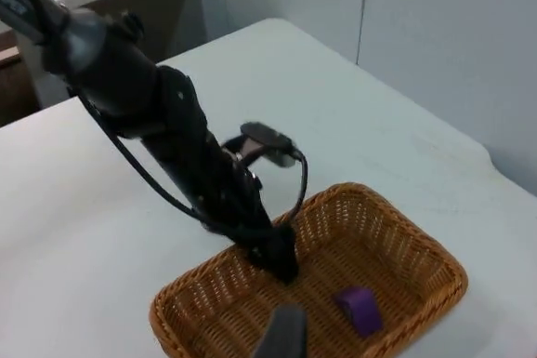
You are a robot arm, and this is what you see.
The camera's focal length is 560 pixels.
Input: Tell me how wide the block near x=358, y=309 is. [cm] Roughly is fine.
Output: 3 centimetres
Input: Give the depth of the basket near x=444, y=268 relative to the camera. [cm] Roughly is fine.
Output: 61 centimetres
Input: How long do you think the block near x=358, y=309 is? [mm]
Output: 55 millimetres
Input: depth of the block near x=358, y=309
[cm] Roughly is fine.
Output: 60 centimetres
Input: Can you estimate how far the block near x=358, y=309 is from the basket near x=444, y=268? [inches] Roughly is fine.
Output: 4 inches
